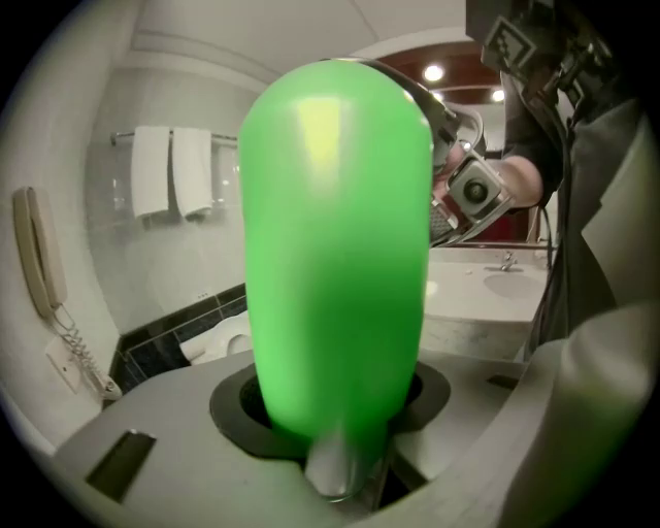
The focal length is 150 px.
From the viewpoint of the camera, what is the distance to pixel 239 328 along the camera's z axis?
1.706 ft

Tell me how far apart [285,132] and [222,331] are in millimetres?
648

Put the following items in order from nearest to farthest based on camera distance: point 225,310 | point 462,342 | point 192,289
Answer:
point 462,342 < point 192,289 < point 225,310

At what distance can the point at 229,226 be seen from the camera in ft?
2.273

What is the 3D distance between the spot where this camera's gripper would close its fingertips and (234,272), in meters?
0.778

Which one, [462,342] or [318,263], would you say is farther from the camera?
[462,342]

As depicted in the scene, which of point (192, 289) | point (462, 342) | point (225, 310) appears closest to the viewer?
point (462, 342)

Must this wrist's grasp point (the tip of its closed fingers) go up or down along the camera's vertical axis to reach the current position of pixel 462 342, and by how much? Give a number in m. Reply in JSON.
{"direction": "down", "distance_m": 0.240}

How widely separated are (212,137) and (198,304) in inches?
31.87

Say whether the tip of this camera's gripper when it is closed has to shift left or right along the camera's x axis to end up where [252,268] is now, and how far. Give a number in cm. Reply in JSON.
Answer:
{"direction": "left", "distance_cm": 3.5}

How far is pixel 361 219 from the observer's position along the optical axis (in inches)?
1.67

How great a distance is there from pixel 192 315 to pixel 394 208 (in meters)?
0.837

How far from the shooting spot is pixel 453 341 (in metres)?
0.402

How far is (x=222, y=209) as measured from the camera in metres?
0.654

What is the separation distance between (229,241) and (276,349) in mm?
809

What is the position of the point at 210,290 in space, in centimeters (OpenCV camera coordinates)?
(-54.6, 15.4, 61.6)

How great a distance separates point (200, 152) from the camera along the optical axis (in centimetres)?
46.1

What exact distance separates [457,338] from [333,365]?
0.611 m

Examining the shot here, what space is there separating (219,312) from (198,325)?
0.115 m

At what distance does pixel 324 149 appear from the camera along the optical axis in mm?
40

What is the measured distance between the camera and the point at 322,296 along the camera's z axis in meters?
0.044

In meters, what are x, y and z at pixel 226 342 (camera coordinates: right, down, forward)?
(-0.369, 0.313, 0.463)

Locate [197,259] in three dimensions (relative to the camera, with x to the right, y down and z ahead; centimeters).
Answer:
(-57.7, 0.9, 56.8)

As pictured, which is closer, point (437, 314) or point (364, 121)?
point (364, 121)

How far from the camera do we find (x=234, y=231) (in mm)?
717

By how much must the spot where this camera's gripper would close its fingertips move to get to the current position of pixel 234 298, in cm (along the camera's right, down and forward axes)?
(-48.8, 16.0, 60.5)

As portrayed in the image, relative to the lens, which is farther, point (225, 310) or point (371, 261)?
point (225, 310)
